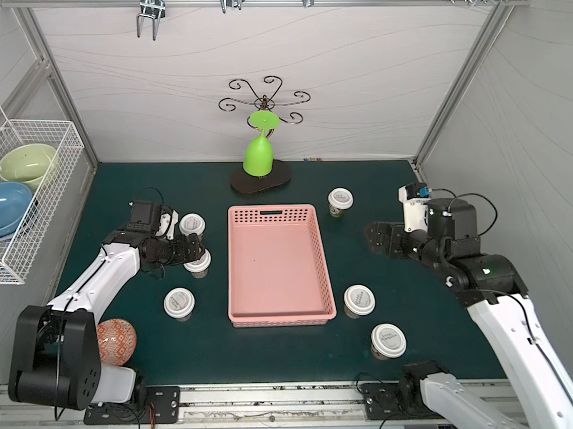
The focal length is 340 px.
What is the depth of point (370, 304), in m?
0.83
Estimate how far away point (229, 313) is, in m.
0.80
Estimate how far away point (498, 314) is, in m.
0.45
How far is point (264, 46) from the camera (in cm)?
94.2
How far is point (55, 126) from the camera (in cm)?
78.1
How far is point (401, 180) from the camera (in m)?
1.21
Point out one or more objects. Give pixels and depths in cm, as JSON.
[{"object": "bronze scroll stand rod", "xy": [268, 106], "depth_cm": 93.9}, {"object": "dark oval stand base", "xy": [242, 183], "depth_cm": 117.0}, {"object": "aluminium base rail", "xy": [198, 403], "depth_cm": 76.3}, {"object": "green upside-down wine glass", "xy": [258, 154], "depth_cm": 92.4}]
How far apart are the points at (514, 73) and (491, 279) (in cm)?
64.6
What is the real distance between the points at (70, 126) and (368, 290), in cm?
80.5
